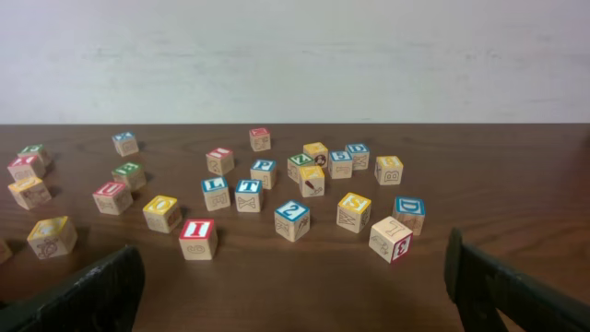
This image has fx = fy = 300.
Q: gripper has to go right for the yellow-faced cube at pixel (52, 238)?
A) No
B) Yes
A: A
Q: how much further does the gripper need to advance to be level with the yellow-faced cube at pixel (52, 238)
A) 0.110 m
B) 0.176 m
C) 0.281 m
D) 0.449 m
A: B
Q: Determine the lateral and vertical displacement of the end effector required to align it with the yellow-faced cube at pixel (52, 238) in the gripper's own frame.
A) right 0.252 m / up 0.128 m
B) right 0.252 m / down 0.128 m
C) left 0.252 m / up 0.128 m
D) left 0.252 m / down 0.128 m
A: D
